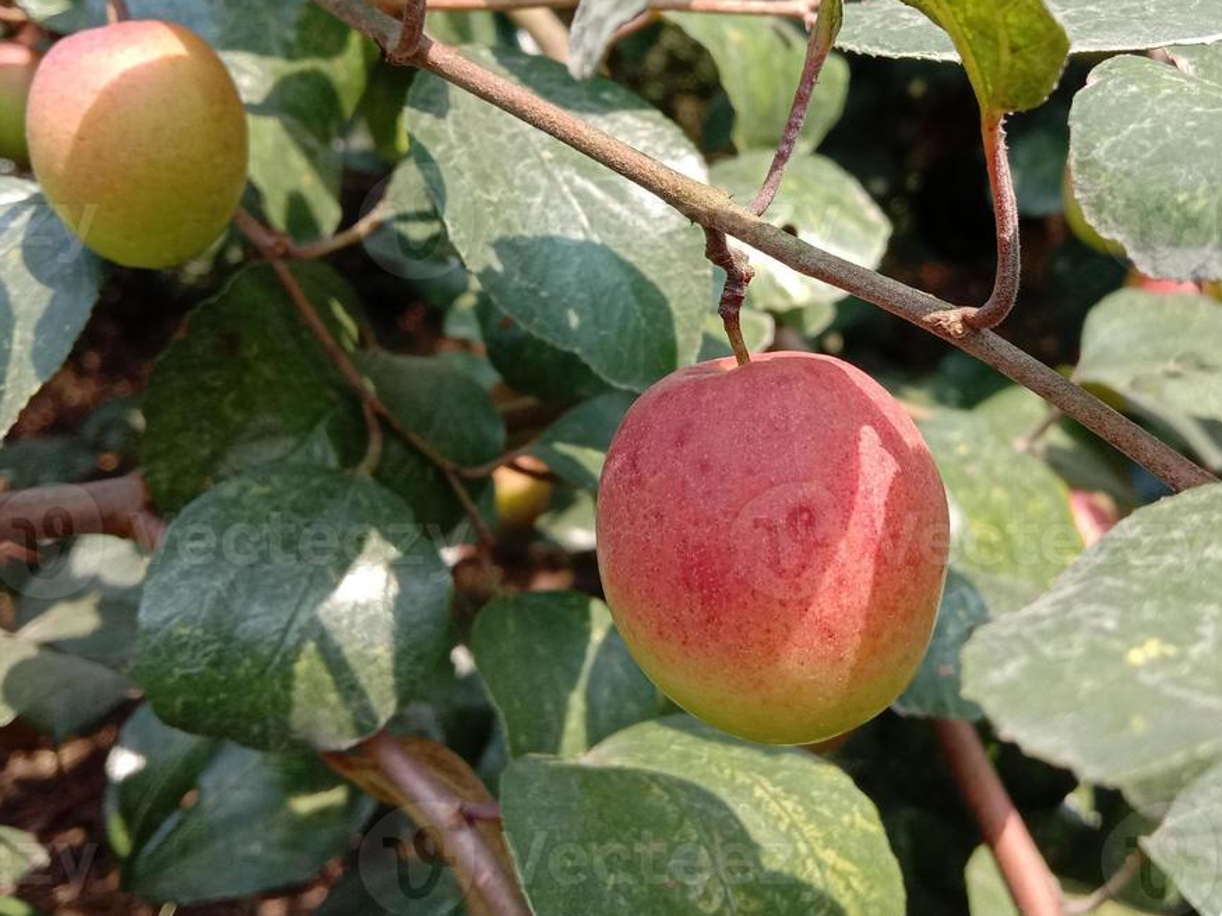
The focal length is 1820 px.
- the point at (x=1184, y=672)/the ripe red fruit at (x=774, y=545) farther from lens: ripe red fruit at (x=774, y=545)
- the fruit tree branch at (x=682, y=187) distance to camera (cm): 17.6
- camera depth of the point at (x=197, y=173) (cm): 23.1
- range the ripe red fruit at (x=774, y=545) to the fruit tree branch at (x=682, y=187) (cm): 3.5
